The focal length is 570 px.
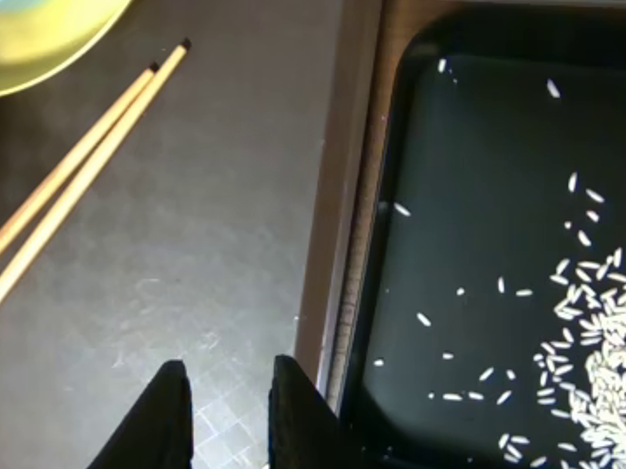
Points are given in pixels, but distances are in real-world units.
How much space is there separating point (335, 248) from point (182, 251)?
0.07 m

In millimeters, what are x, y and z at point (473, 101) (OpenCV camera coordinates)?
(59, -50, 222)

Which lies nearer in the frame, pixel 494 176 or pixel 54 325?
pixel 494 176

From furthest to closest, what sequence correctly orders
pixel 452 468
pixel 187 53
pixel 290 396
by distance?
pixel 452 468 → pixel 187 53 → pixel 290 396

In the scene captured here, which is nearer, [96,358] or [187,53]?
[187,53]

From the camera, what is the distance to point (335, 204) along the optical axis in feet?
0.76

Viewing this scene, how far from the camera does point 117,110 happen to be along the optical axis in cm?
23.1

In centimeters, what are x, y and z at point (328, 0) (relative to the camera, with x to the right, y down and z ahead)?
(0.6, -9.1, 21.9)

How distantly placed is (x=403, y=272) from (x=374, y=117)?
63 millimetres

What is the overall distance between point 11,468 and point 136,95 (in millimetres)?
193

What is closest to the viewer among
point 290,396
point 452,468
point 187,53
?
point 290,396

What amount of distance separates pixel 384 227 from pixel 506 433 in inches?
3.74

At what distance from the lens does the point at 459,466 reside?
248 millimetres

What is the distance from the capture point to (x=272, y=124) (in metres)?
0.23

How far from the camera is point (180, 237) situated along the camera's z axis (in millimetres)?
239

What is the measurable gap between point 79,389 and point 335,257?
135 millimetres

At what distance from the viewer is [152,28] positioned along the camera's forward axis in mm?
225

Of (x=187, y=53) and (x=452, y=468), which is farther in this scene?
(x=452, y=468)

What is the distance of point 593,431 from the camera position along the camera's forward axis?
24.1cm

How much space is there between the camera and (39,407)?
0.26 m

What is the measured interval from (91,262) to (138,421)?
0.19 metres

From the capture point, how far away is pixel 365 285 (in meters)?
0.23

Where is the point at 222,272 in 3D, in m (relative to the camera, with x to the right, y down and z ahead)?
(-0.039, 0.016, 0.241)
